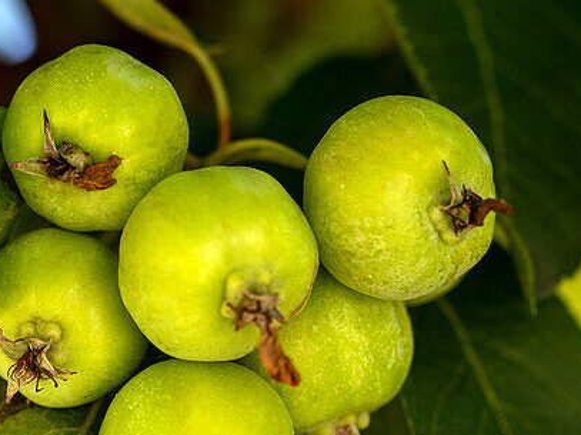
Euclidean distance the green crabapple located at [217, 265] to the cluster of green apple located at [234, 310] (mm)	7
the point at [577, 415] to the point at [401, 196] dist (mm)	69
dist the point at [56, 277] to the point at [327, 203] (mm)	40
depth at the cluster of green apple located at [234, 310] (mm)	239
measured depth of the green crabapple located at [217, 265] (mm)	237
camera range to the point at [577, 415] (mm)	292
the point at [327, 203] depth (from camera) (mm)	252
